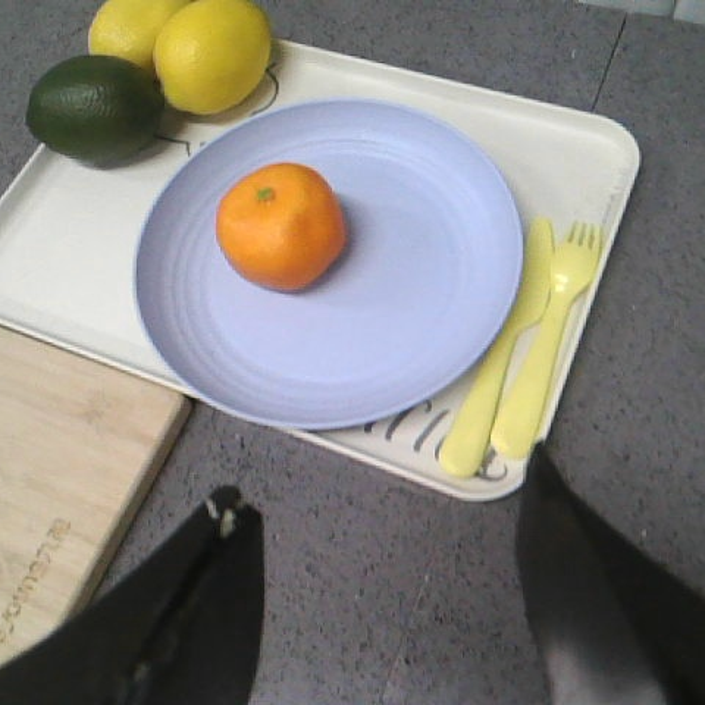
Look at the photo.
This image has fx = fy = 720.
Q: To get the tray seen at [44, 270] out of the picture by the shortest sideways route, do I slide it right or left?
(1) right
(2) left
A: 2
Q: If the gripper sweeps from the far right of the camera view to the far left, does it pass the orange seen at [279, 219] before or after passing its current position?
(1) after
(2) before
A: 1
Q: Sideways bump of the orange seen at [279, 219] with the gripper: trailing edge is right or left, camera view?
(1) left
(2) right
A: 2
